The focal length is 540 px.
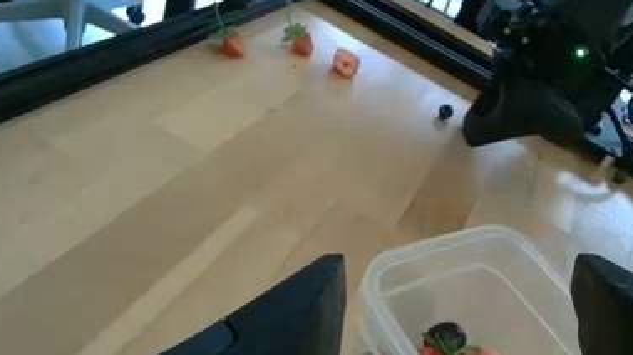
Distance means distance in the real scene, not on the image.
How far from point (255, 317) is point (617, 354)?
0.184 ft

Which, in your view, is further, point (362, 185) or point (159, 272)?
point (362, 185)

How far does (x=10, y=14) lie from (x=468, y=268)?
202.9 cm

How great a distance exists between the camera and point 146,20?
209.4 cm

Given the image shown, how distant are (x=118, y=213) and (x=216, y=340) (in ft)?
0.985

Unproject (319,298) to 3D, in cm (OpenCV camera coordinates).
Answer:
(0.1, 1.9, 8.4)

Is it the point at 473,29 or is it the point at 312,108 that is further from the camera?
the point at 473,29

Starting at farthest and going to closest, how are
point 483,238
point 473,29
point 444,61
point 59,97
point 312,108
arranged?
1. point 473,29
2. point 444,61
3. point 312,108
4. point 59,97
5. point 483,238

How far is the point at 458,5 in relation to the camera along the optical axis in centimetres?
98.0

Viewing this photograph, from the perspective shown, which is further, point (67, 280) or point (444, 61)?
point (444, 61)

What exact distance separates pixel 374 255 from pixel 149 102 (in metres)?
0.209

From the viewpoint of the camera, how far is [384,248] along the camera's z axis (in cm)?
39.7

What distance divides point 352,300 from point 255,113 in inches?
7.80

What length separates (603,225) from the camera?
0.515 m

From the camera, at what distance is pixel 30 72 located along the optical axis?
405mm

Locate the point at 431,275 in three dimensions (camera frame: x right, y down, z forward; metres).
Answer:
(0.062, 0.053, 0.287)

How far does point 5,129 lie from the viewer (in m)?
0.379

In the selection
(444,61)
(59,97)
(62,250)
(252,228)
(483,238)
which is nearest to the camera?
(483,238)

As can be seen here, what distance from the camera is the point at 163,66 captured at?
0.487 metres

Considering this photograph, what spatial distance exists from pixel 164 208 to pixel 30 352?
11.6cm

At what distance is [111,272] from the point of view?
1.052 feet

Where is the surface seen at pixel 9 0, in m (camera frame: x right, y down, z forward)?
(-1.061, -0.620, 2.105)

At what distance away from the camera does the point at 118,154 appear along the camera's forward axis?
15.39 inches
